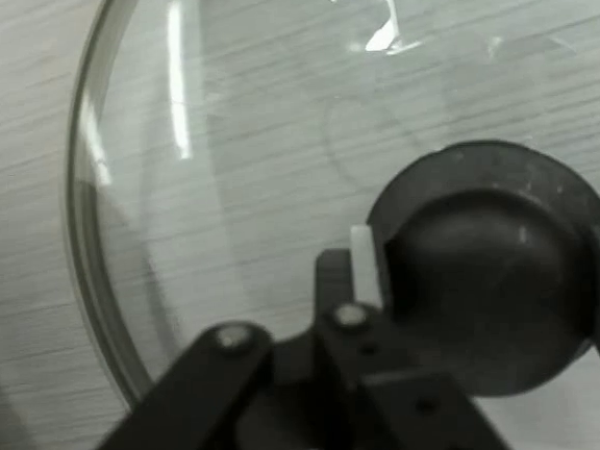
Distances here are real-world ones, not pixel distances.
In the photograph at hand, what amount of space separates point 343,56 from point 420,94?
0.025 metres

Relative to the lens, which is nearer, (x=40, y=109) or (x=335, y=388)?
(x=335, y=388)

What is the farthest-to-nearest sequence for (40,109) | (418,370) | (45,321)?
(45,321), (40,109), (418,370)

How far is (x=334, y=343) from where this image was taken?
0.121m

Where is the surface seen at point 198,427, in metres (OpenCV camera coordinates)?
(-0.013, 0.026, 0.100)

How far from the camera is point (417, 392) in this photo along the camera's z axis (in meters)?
0.100

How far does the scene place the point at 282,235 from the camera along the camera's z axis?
0.246m

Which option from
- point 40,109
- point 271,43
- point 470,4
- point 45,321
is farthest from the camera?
point 45,321

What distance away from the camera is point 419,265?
16.0 centimetres

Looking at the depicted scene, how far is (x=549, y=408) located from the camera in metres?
0.231

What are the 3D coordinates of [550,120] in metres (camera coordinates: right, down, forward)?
(0.070, -0.029, 0.207)

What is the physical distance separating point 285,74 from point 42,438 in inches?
7.04

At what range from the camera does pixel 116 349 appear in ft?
0.787

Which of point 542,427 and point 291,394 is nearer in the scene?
point 291,394

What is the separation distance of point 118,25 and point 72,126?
3.2 centimetres

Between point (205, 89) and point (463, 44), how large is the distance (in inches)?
3.23

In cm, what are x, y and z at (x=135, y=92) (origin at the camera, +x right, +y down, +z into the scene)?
(-5.3, -4.3, 24.9)

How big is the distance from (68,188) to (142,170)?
0.033 m

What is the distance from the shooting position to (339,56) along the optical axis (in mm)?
222

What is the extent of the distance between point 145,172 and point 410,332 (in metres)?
0.127

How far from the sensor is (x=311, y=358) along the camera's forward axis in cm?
12.5

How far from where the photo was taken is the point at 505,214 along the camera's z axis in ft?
0.512

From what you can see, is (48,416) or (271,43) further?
(48,416)
